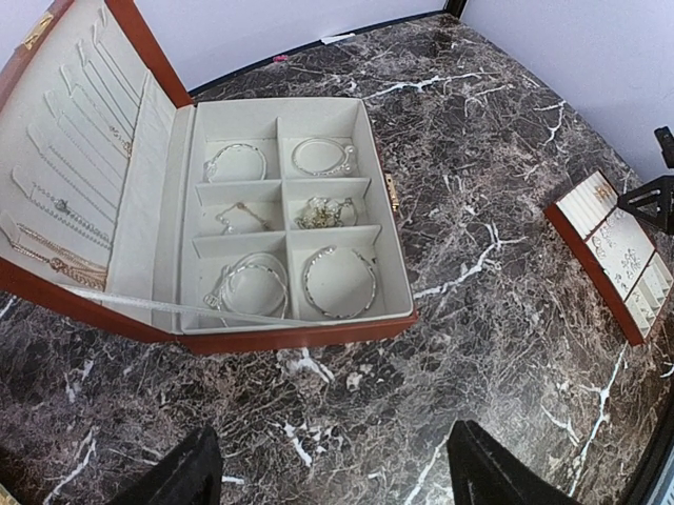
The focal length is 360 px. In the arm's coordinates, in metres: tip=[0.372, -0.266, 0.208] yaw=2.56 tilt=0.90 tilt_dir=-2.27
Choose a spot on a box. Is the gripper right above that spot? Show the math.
Box: at (164, 218)
Spot straight below the gripper: (300, 432)
Error right in the image ≈ -0.113 m
Error up in the image ≈ 0.150 m
Image right, in the arm's axes = (cos(yaw), sin(yaw)) = (cos(2.56), sin(2.56)) = (-0.836, 0.549)
Image up, in the arm's axes = (-sin(yaw), cos(yaw)) = (-0.549, -0.836)
Move = error right × image right + error up × image up = -0.113 × (-0.836, 0.549) + 0.150 × (-0.549, -0.836) = (0.012, -0.187) m
New position = tip + move = (0.372, -0.266) + (0.012, -0.187) = (0.384, -0.453) m
Distance to move = √(0.012² + (-0.187)²) = 0.187 m
Lined up (within 0.02 m)? 0.187 ≥ 0.02, so no
